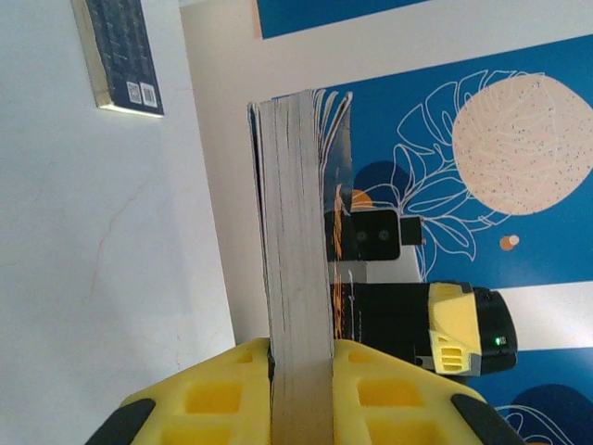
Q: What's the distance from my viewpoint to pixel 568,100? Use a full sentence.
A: Pixel 568,100 has a depth from the camera of 61.3 cm.
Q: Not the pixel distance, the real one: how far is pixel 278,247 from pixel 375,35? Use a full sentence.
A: As the crow flies, pixel 278,247 to pixel 375,35 is 68.4 cm.
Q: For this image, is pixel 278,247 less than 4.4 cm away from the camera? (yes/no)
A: No
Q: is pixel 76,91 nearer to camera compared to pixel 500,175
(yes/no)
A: Yes
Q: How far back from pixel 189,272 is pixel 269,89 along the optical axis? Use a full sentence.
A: Along the optical axis, pixel 269,89 is offset behind pixel 189,272 by 13.6 cm.
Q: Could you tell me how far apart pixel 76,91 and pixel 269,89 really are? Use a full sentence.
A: Going straight from pixel 76,91 to pixel 269,89 covers 38.5 cm.
